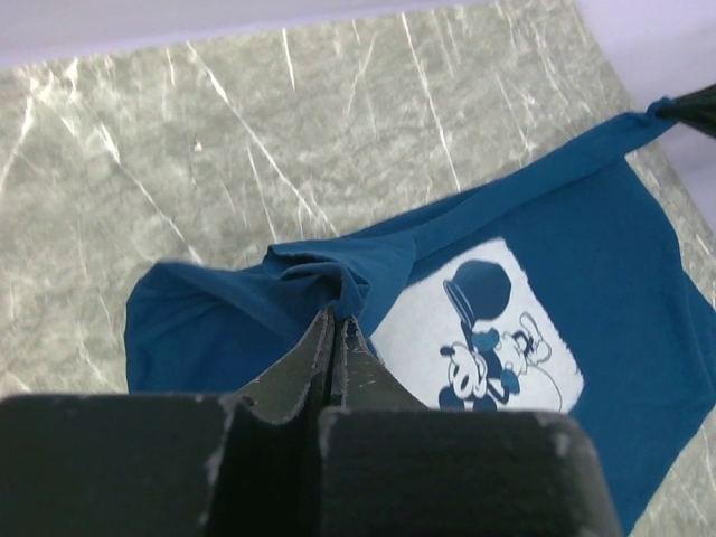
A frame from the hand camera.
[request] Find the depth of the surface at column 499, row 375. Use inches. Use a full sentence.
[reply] Looking through the camera, the surface at column 499, row 375 is about 15.3 inches away.
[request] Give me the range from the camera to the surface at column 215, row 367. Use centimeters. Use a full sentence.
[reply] Looking through the camera, the surface at column 215, row 367 is about 28.2 centimeters away.
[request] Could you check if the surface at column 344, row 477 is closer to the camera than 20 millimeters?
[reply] no
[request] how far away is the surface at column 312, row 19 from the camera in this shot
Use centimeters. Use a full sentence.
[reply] The camera sees the surface at column 312, row 19 at a depth of 42.2 centimeters.
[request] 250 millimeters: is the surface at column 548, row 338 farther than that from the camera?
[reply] yes
